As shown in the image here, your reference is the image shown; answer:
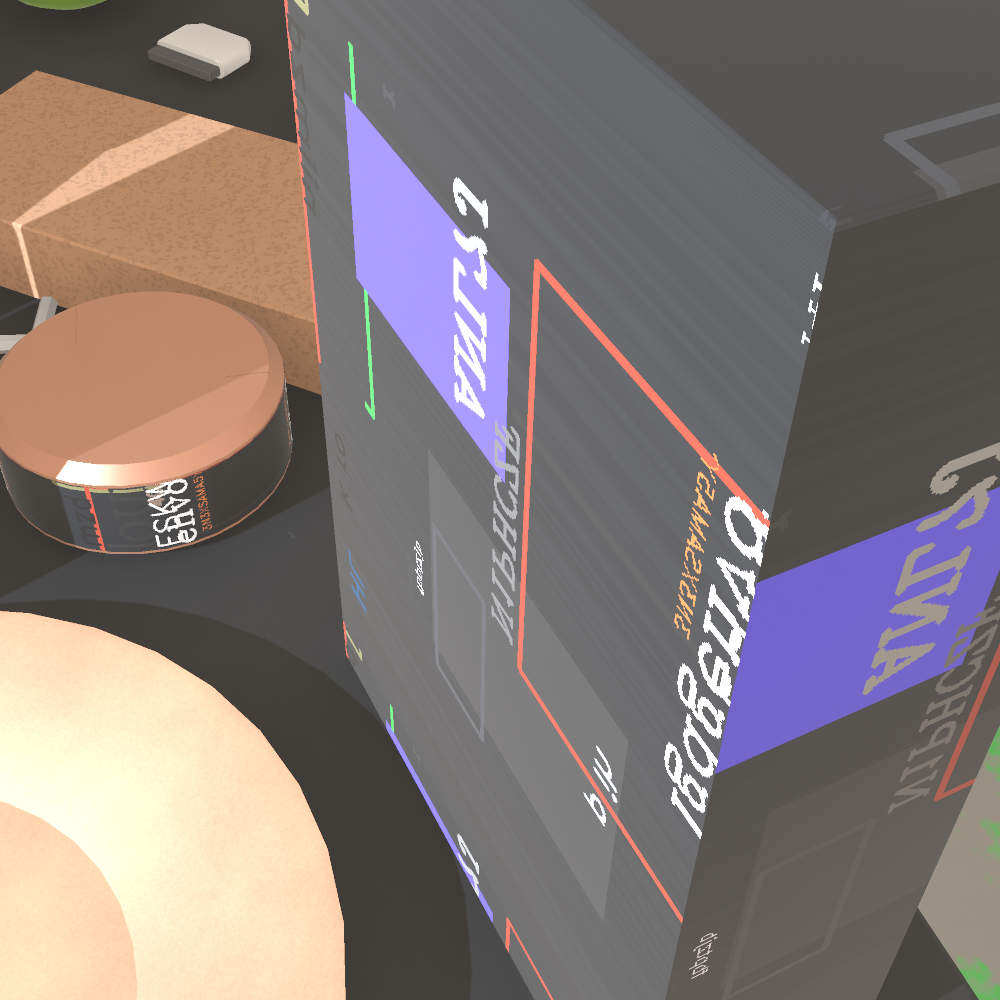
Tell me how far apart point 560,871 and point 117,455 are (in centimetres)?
18.4

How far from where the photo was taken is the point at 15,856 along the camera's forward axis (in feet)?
1.082

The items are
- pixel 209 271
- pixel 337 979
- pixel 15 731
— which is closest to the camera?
pixel 337 979

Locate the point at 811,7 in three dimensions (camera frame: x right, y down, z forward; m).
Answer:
(0.034, -0.054, 0.155)

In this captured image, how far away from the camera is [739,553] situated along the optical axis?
161 mm

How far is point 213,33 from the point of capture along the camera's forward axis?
605 millimetres

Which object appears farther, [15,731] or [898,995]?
[15,731]

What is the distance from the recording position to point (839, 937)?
0.827 ft

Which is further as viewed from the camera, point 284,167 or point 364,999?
point 284,167

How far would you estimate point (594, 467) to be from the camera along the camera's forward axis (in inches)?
7.48

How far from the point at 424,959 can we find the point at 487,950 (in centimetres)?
1.4

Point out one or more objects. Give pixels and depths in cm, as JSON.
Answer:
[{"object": "can", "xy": [143, 422], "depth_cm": 39.1}]

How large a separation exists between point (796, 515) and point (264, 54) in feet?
1.686

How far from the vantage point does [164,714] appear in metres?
0.345

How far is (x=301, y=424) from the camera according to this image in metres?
0.443

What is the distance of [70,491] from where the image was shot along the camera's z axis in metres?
0.382

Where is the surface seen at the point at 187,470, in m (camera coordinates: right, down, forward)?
(-0.085, -0.008, 0.383)

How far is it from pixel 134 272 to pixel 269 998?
0.247 m
